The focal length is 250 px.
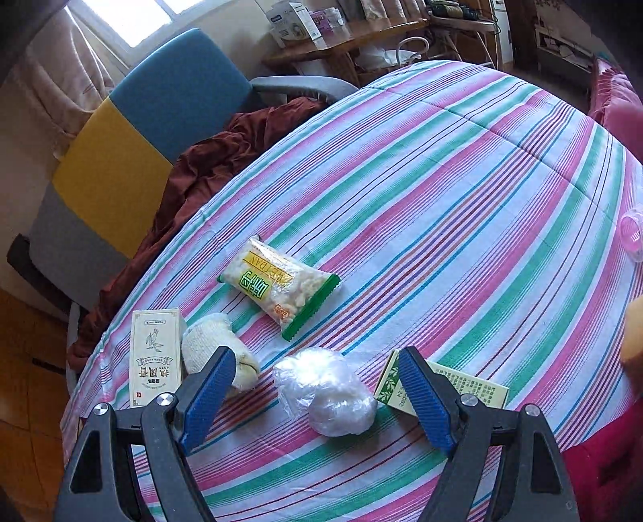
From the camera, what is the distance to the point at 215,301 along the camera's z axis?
243mm

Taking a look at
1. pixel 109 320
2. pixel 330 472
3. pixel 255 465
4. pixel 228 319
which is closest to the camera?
pixel 330 472

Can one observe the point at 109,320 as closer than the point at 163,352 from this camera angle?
No

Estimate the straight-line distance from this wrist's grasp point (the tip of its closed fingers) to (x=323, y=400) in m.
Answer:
0.032

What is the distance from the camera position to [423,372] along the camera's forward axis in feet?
0.297

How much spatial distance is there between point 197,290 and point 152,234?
329 millimetres

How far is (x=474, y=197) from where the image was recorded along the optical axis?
0.173m

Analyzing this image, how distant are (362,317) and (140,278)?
38.0cm

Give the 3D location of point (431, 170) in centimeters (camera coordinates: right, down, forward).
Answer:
(11.0, -10.5, 20.2)

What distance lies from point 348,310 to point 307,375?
62 mm

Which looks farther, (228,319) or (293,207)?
(293,207)

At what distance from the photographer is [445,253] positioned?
6.58 inches

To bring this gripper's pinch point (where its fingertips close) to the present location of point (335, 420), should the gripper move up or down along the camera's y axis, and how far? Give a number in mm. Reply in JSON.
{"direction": "down", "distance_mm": 44}

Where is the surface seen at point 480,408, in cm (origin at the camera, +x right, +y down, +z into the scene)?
(5.6, 4.4, 6.3)

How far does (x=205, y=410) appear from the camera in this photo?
79 millimetres

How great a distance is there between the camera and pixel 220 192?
13.24 inches

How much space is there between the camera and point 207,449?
174 millimetres

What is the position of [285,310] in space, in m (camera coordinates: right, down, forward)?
(-0.023, 0.023, 0.182)

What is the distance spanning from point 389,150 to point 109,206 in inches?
34.50

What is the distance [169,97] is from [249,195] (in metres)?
0.635

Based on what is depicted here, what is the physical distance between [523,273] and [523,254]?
0.054 feet

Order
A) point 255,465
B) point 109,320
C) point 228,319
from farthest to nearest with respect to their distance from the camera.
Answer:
point 109,320, point 228,319, point 255,465

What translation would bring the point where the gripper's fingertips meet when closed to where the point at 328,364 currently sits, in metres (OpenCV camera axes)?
(0.006, 0.015, 0.016)

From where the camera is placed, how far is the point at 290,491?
0.134 metres

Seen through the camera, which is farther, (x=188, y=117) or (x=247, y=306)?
(x=188, y=117)

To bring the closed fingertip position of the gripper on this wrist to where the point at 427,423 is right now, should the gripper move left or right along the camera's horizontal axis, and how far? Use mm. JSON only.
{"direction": "right", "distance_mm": 41}

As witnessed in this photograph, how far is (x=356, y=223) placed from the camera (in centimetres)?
21.1
